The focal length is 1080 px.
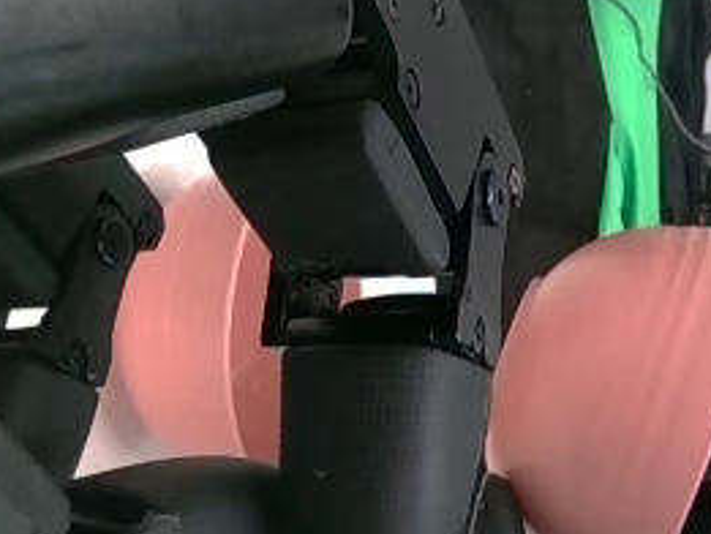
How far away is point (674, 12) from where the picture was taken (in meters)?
1.112

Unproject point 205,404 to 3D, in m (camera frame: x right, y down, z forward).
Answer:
(-0.047, 0.044, 0.340)

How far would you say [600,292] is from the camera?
282mm

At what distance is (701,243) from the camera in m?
0.281

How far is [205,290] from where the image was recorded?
1.119 ft

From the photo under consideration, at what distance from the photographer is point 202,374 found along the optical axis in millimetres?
339

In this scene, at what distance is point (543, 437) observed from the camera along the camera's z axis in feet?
0.906

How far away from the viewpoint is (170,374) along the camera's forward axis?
34.9 cm

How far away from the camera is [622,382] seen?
0.265m

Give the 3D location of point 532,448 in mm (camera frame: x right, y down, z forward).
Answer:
(46, 47, 278)

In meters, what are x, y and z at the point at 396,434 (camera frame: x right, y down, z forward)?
(0.005, 0.020, 0.128)

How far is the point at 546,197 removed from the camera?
2.978 feet
